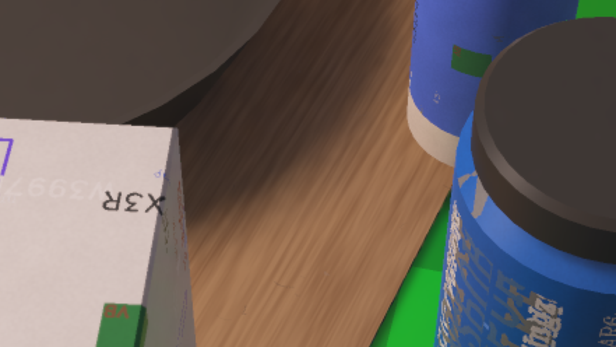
Q1. Is the point at (425, 279) farther from the camera than the point at (551, 246), or is it the other way around?
A1. point at (425, 279)

Q2. Which is closer to the camera if you compare the point at (598, 60) and the point at (436, 175)?
A2. point at (598, 60)

Q3. If I'm looking through this camera, how far away is the jar located at (592, 256) in millimeters?
A3. 336

Q4. Say how far the jar located at (592, 256) is from the point at (145, 94). [millimeters]
A4. 221

Q5. Between the point at (145, 94) and the point at (460, 321), which is nearer the lens?
A5. point at (460, 321)

